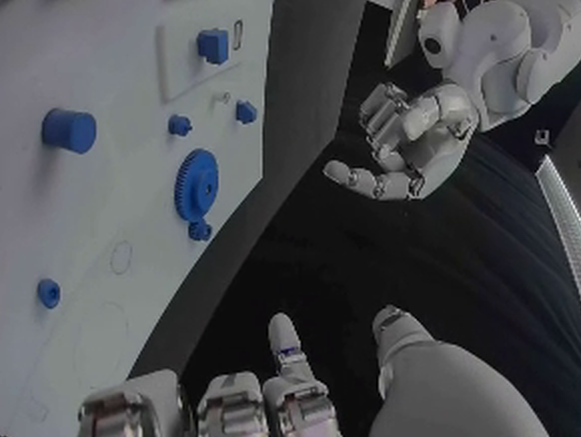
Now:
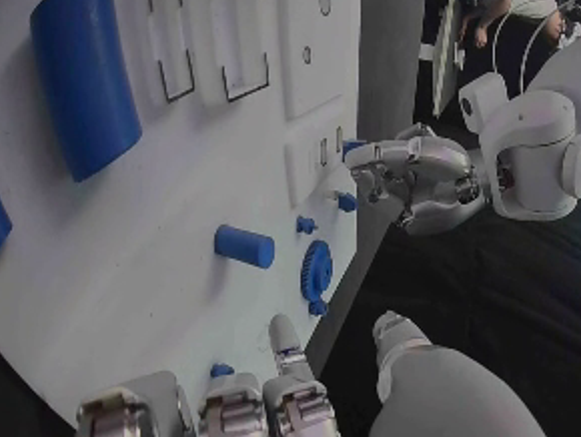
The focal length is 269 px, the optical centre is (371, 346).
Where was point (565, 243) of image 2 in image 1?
[502, 219]
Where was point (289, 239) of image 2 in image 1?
[157, 140]
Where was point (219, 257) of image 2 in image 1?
[46, 147]
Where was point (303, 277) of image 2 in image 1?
[177, 190]
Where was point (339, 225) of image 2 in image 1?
[235, 139]
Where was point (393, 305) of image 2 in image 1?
[314, 251]
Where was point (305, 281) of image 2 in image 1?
[179, 195]
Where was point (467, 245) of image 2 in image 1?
[401, 201]
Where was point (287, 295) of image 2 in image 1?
[155, 210]
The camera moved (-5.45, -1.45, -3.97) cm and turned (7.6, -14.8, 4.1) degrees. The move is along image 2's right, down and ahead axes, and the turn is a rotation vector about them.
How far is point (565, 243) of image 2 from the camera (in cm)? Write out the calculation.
Same point in image 1: (502, 219)
Lens distortion: too large to triangulate
Depth by eye ~ 149.3 cm
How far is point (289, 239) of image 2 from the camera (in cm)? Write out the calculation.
Same point in image 1: (157, 140)
Lens distortion: too large to triangulate
Depth by eye ~ 25.0 cm
